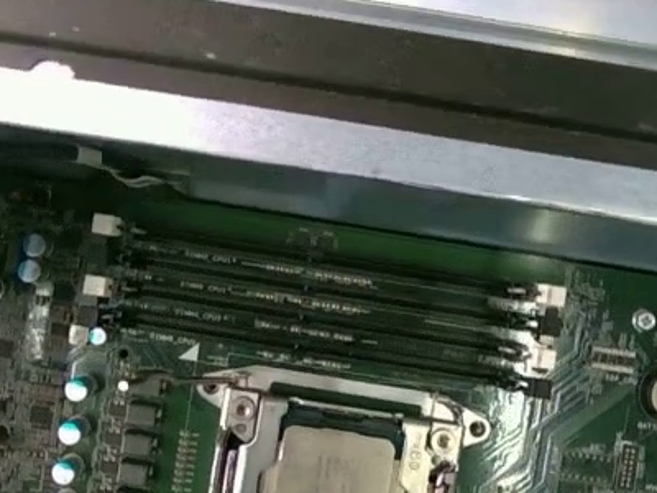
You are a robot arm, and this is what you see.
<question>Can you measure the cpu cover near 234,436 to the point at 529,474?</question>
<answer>It comes to 104 millimetres.</answer>
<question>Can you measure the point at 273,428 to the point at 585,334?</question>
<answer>It comes to 113 millimetres.</answer>
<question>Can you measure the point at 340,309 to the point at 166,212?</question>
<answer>It comes to 69 millimetres.</answer>
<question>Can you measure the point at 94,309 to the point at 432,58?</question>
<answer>It comes to 158 millimetres.</answer>
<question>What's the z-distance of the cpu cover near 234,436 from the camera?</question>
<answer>Depth: 221 millimetres.</answer>
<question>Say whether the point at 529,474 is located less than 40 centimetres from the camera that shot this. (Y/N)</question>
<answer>Y.</answer>
